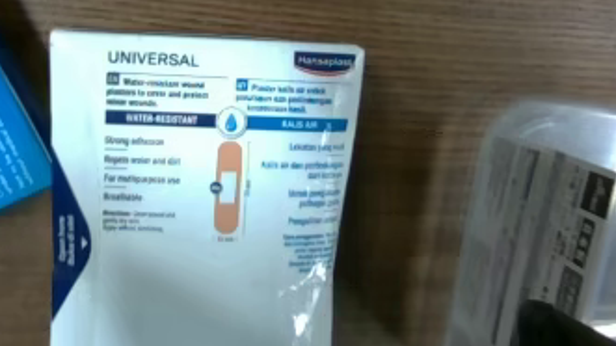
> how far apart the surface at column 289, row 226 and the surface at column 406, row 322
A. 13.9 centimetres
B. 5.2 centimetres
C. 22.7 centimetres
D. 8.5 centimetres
D.
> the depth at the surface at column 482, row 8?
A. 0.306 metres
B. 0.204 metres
B.
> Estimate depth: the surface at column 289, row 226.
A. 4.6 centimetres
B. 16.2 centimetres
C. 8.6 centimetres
B.
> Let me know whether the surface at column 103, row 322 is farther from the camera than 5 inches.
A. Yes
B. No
A.
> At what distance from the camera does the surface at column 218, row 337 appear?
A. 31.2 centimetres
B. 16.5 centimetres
B.
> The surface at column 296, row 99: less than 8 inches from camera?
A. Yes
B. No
A.
